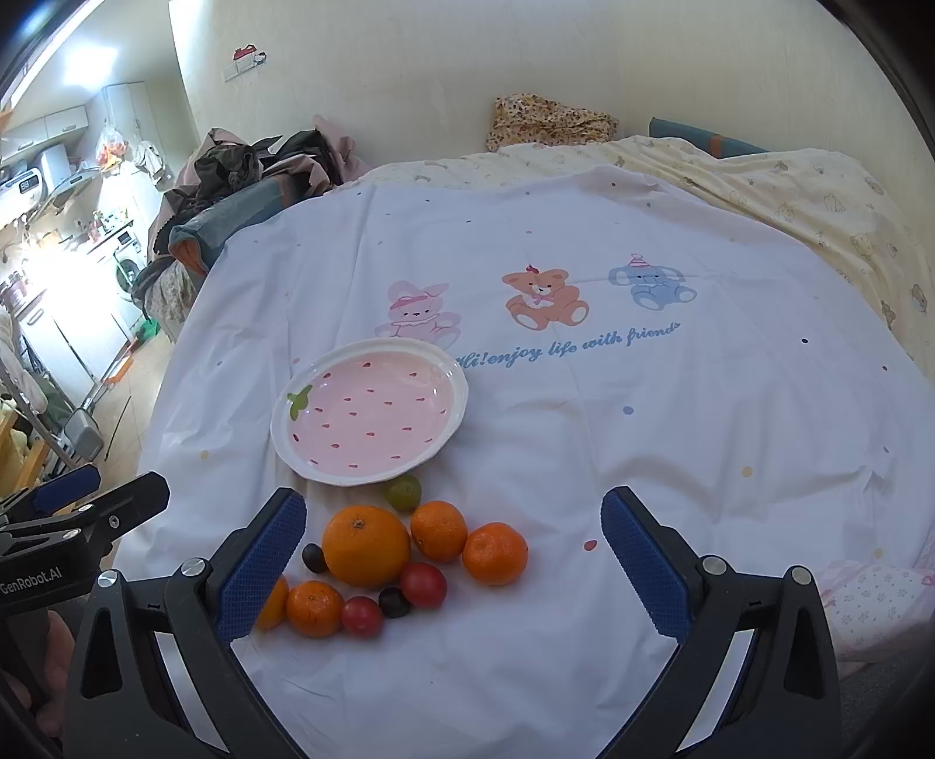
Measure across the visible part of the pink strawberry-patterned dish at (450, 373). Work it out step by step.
Physical span ≈ 19.6 cm
Edges: (276, 450), (463, 372)
Span in pixels = √((463 - 276)² + (450 - 372)²) = 203 px
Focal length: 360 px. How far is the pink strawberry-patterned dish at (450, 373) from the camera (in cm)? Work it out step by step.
Distance = focal length × physical span / span in pixels = 360 × 19.6 / 203 = 34.8 cm
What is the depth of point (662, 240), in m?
0.516
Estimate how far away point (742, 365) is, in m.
0.296
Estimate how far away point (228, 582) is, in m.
0.062
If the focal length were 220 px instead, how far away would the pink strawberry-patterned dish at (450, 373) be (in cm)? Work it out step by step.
Distance = focal length × physical span / span in pixels = 220 × 19.6 / 203 = 21.2 cm
